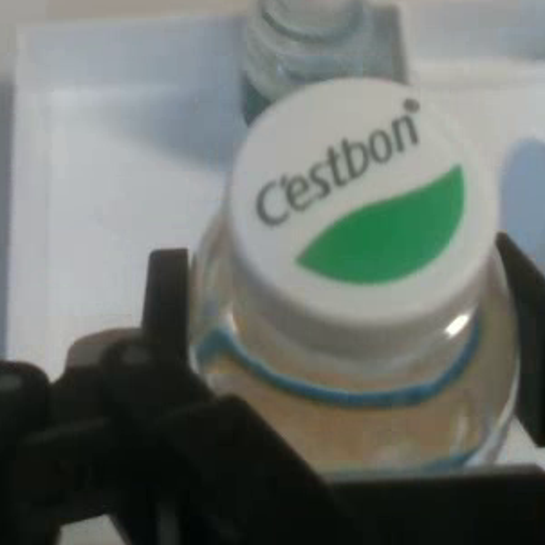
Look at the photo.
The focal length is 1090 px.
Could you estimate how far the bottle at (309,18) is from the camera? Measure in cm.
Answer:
Approximately 47.4 centimetres.
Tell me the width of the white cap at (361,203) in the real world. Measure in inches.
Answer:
Approximately 1.4 inches.
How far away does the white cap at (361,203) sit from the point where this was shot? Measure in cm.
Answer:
Approximately 14.4 centimetres.
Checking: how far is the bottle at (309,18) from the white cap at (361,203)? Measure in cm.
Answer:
Approximately 33.8 centimetres.
